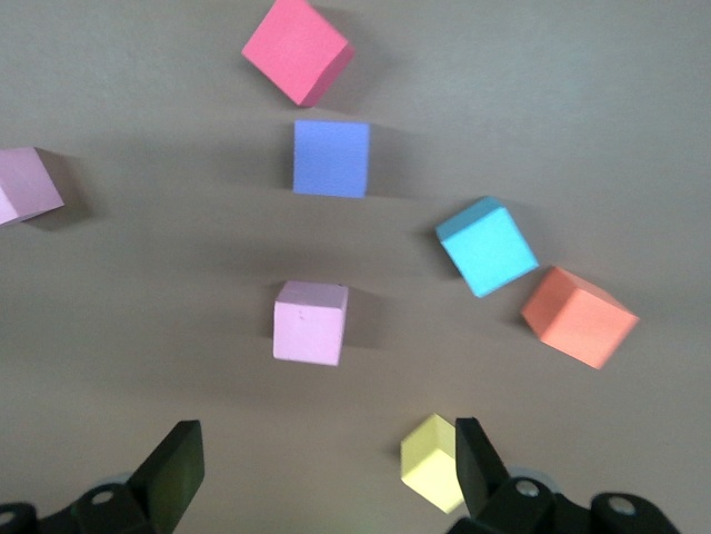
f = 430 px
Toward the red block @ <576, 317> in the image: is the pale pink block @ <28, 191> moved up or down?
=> Down
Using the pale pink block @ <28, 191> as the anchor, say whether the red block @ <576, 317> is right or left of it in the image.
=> Right
